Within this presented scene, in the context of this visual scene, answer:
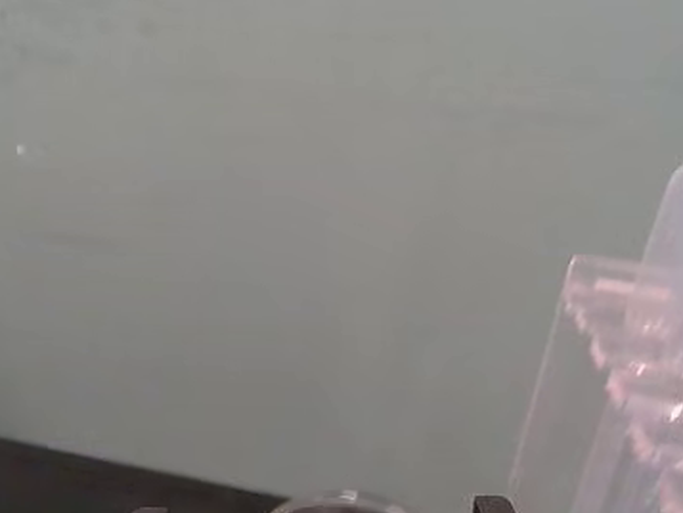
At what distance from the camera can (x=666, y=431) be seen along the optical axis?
7.05 inches

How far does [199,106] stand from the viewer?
699mm

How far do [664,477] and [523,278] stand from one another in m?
0.57

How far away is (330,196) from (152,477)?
0.37 m

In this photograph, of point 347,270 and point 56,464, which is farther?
point 347,270

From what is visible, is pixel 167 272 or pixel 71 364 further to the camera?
pixel 71 364

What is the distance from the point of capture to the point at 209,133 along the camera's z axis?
0.71 meters

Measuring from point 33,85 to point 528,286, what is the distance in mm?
513

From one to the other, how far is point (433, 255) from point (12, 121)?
0.43 m

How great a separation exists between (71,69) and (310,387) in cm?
40.1

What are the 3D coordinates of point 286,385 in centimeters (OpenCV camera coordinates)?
(-6.0, 13.9, 80.6)

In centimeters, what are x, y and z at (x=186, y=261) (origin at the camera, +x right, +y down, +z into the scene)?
(-15.9, 0.5, 76.1)

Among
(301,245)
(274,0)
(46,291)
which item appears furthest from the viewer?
(46,291)

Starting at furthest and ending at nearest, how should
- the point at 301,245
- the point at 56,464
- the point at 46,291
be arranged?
1. the point at 46,291
2. the point at 301,245
3. the point at 56,464

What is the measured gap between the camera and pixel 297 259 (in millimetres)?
746

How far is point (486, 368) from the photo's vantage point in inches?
30.24

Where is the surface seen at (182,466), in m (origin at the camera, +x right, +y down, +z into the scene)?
(-0.186, 0.245, 0.866)

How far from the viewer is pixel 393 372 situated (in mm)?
784

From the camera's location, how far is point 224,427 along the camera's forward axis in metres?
0.84

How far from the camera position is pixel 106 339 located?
0.81 m

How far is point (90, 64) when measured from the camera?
69.6cm

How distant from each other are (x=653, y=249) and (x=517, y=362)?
1.814 ft

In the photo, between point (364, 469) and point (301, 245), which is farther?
point (364, 469)
